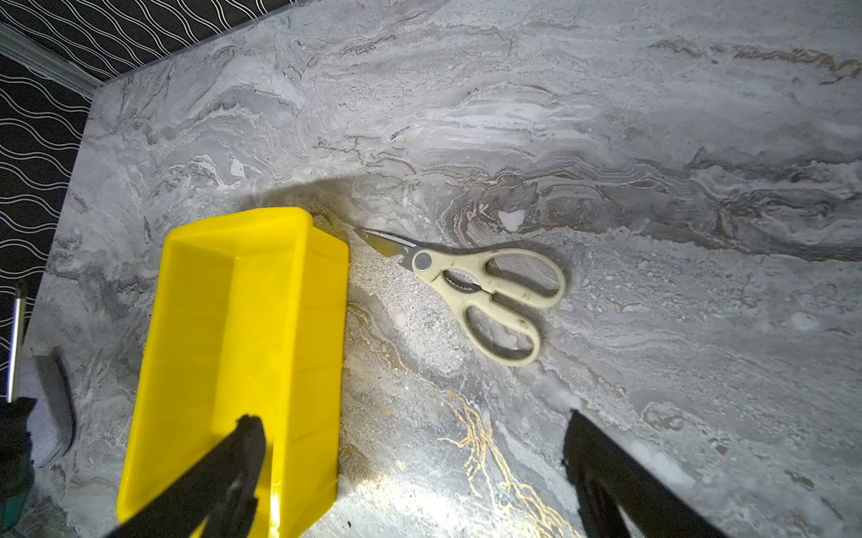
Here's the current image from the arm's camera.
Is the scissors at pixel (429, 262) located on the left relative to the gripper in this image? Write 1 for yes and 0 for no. 0
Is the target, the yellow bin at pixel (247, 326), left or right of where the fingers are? left
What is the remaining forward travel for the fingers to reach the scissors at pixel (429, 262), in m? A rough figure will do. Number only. 0.17
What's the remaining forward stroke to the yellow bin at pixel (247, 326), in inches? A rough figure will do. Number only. 8
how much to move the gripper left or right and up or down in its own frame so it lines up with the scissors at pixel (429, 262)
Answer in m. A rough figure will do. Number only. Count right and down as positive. 0.01, 0.03
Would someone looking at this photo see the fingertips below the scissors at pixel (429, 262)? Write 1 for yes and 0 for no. 1
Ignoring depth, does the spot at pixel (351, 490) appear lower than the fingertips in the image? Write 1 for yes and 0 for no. 1
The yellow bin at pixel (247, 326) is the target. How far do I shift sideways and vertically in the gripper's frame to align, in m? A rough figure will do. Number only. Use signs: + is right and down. -0.19, 0.12
